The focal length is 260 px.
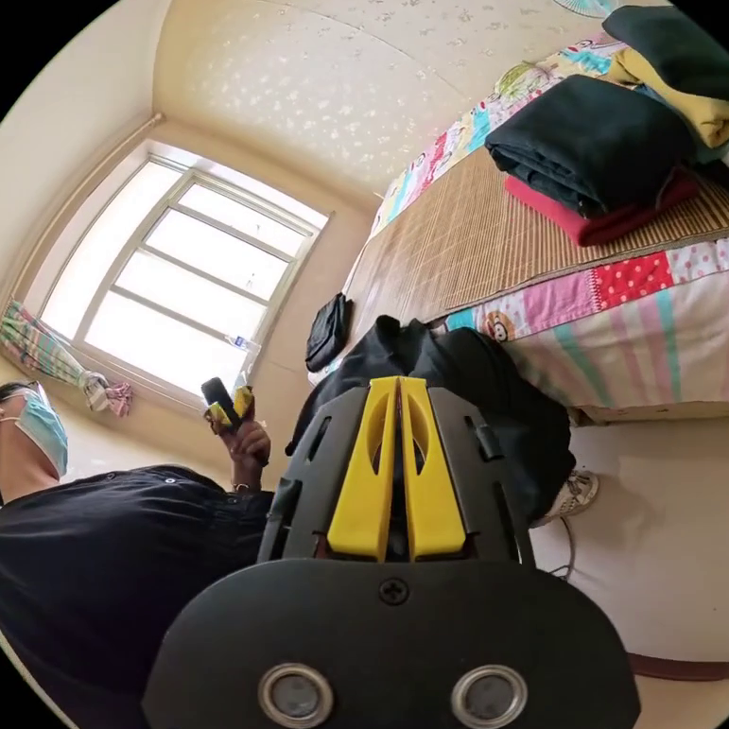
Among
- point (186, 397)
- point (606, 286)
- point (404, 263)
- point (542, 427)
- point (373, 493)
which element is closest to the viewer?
point (373, 493)

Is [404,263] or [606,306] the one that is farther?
[404,263]

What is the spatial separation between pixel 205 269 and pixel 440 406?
2115 mm

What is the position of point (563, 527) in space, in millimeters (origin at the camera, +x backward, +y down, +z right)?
(-517, 453, 556)

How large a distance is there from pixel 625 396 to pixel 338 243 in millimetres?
2000

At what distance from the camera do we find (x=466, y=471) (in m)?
0.070

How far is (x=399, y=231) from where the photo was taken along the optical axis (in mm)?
1038

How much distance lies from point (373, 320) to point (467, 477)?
2.581 feet

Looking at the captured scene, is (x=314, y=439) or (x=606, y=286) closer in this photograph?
(x=314, y=439)

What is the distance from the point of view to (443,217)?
2.287 ft

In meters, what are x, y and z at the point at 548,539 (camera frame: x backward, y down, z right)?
(-0.535, 0.501, 0.528)

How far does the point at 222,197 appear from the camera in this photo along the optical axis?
182.5 centimetres

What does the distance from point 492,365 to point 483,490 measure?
334 millimetres

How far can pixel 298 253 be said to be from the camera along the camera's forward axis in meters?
1.965

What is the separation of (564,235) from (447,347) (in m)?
0.251

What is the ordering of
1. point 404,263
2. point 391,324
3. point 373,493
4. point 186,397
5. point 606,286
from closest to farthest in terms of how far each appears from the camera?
1. point 373,493
2. point 606,286
3. point 391,324
4. point 404,263
5. point 186,397

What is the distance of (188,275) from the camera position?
1633 mm

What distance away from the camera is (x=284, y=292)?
176.0cm

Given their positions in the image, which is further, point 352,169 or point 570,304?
point 352,169

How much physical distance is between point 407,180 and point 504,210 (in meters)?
1.216

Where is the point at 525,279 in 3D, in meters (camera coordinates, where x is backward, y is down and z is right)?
(-0.330, -0.129, 0.229)

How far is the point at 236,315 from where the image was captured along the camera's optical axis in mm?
1733

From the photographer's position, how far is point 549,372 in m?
0.383
